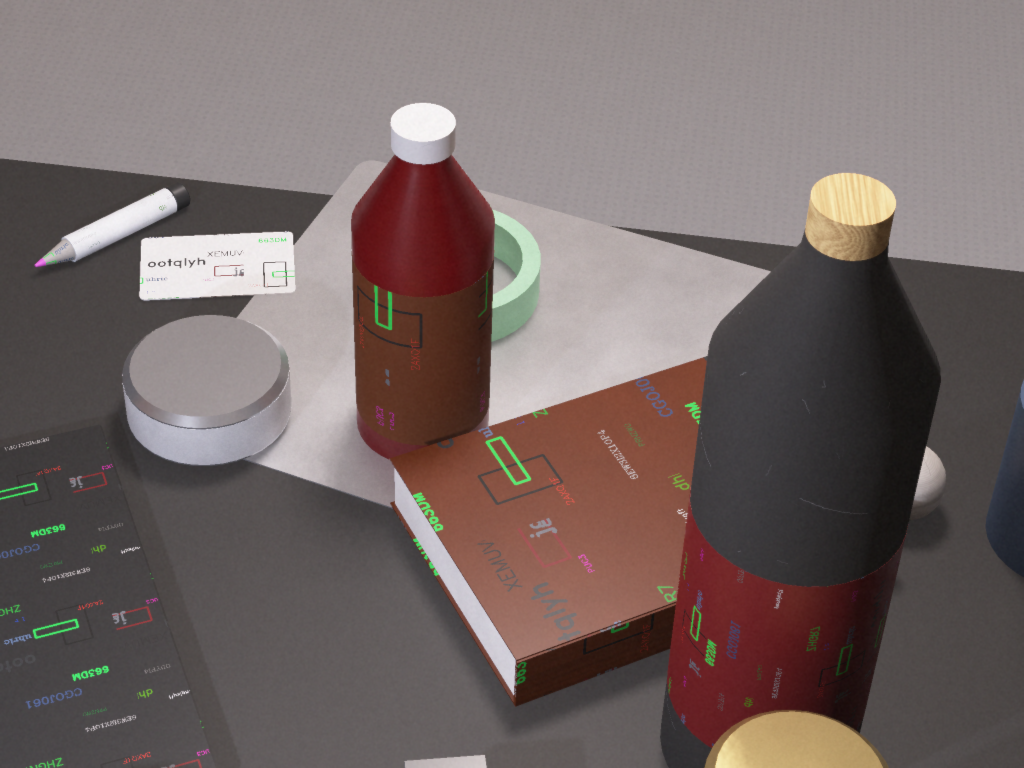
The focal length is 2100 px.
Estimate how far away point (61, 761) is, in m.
0.917
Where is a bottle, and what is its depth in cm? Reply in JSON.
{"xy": [422, 291], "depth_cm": 99.2}
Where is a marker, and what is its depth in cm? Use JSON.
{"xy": [118, 225], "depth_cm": 118.9}
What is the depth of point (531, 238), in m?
1.172
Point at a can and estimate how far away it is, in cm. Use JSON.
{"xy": [207, 390], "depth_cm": 105.8}
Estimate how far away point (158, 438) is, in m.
1.056
